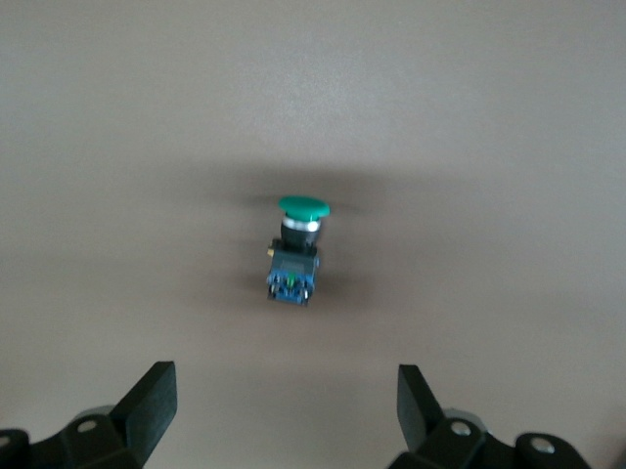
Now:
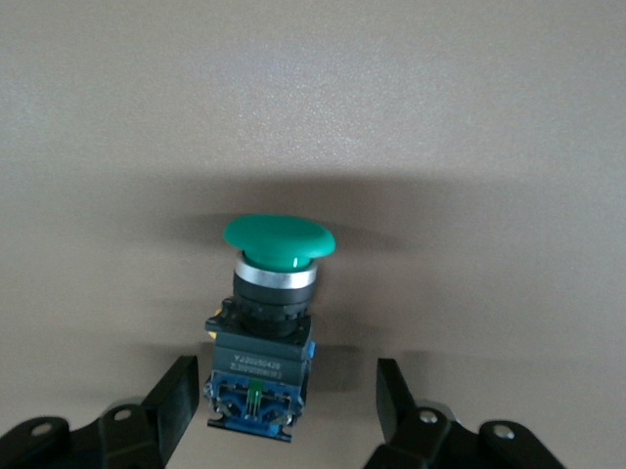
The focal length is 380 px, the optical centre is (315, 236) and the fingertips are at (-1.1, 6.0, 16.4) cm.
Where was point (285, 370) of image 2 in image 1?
[305, 269]
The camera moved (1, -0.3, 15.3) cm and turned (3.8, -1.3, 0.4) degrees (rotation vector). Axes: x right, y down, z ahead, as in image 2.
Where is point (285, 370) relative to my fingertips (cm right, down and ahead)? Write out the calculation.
In image 1: (305, 269)
Lens distortion: small
With the camera's turn undone = (305, 269) rotated by (-3.8, 1.3, -0.4) degrees = (314, 295)
Parallax in y = 295 − 370 = -75 px
Pixels from centre = 295 − 236 = 59 px
Depth = (focal length × move down − pixels from centre × move ahead) ÷ parallax = (380 × (-0.3) − 59 × 15.3) ÷ (-75) = (-114 − 902.7) ÷ (-75) = -1016.7 ÷ (-75) = 13.6 cm
Right of the camera = (x − centre x) × depth ÷ focal length = (285 − 315) × 13.6 ÷ 380 = -1.1 cm
Down from the camera = (y − centre y) × depth ÷ focal length = (370 − 236) × 13.6 ÷ 380 = 4.8 cm
From the fingertips = (right, down, depth) − fingertips = (-1.1, 4.8, 13.6) − (-1.1, 6.0, 16.4) = (0.0, -1.2, -2.8) cm
If I closed now, would that point be between the fingertips? maybe
